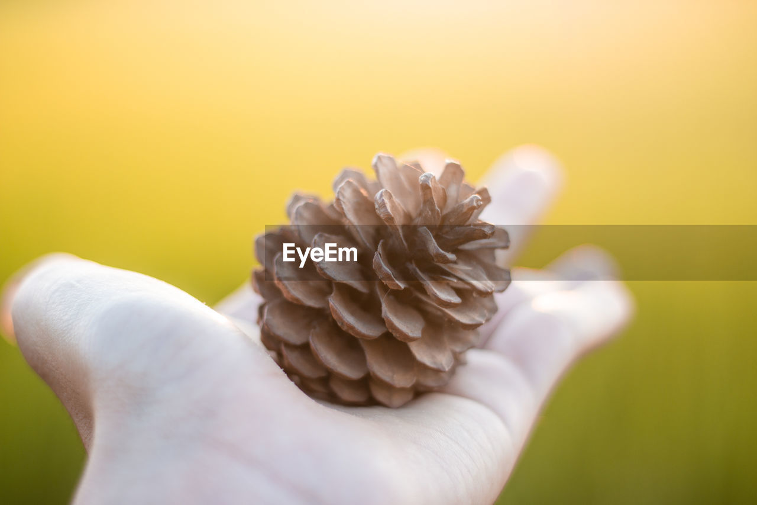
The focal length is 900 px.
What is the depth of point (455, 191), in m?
0.209
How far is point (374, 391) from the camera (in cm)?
19.7
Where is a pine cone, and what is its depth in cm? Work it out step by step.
Location: (384, 288)
Endpoints: (287, 372), (484, 188)
Size in the image = √((484 - 287)² + (372 - 188)²) = 270 px
Actual size ≈ 6.0 cm
Depth = focal length × actual size / size in the image = 900 × 6.0 / 270 = 20.0 cm
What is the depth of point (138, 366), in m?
0.169
